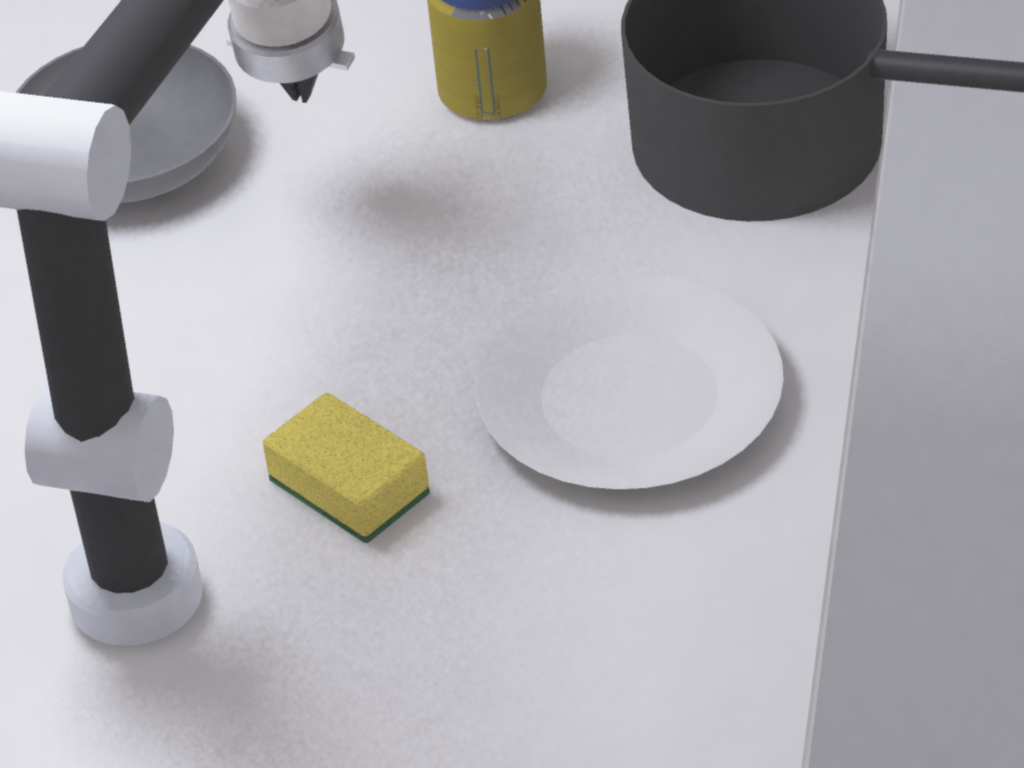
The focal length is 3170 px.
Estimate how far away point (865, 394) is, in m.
3.315
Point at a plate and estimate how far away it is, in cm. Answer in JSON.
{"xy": [628, 381], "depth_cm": 227.4}
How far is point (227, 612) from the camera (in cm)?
214.7
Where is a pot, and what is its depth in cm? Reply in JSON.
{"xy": [765, 66], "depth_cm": 252.0}
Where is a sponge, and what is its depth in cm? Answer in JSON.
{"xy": [346, 467], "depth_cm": 218.1}
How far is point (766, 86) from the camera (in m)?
2.502
